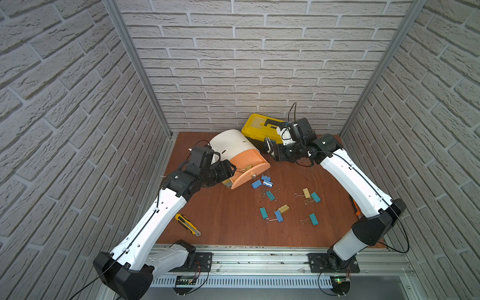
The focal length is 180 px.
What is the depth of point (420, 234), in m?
0.703
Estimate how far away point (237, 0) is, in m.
0.711
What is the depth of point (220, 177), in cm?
63.8
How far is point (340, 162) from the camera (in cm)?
48.1
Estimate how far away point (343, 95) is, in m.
1.046
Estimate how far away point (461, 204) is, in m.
0.565
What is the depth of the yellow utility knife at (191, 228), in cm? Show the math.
Physical size ≈ 10.8 cm
Endpoints: (183, 219), (199, 236)
Apparent size = sqrt((199 - 183)^2 + (236 - 219)^2) = 23 px
Distance = focal length * physical size / apparent size = 180 * 10.8 / 23 = 84.5 cm
